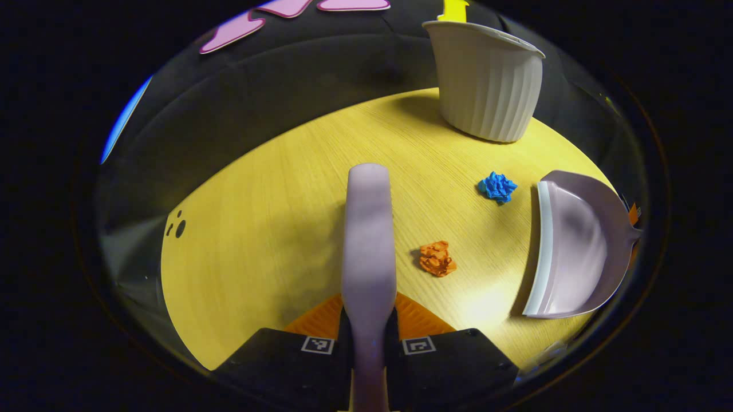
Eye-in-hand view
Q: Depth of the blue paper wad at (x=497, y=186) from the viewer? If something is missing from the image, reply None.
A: Close to 17.9 cm.
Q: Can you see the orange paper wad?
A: Yes
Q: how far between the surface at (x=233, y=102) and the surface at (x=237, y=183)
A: That's roughly 17.7 cm.
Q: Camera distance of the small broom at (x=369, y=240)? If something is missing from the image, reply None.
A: I'd estimate 12.5 cm.
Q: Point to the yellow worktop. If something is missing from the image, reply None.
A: (x=258, y=229)
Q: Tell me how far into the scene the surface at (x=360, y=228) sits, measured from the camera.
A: The surface at (x=360, y=228) sits about 12.9 cm away.
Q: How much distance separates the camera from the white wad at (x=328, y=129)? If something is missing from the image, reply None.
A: None
